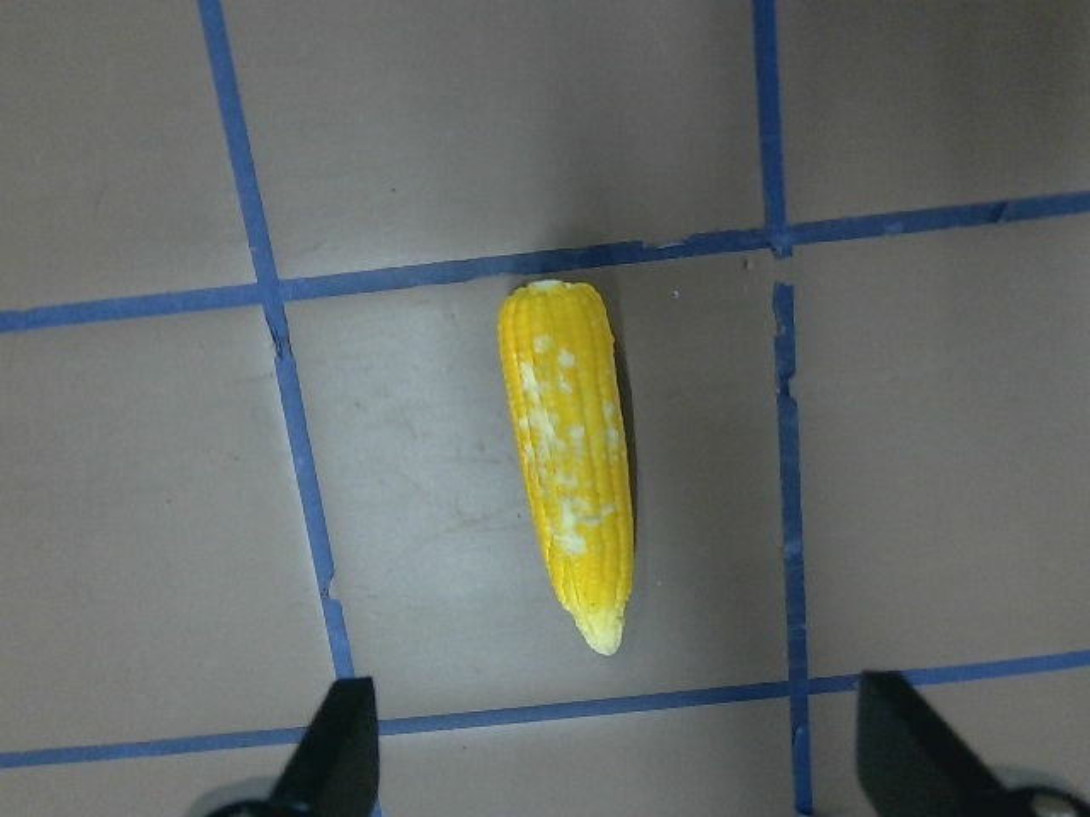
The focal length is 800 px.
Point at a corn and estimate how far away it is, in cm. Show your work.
Location: (554, 324)
Endpoints: (524, 474), (627, 461)
Span in the image = sqrt((627 - 524)^2 + (474 - 461)^2) = 104 px
Physical span: about 4.6 cm
Depth = focal length * physical span / span in the image = 800 * 4.6 / 104 = 35.4 cm
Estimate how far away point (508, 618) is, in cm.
41.1
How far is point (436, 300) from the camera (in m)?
0.365
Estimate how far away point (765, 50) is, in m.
0.336
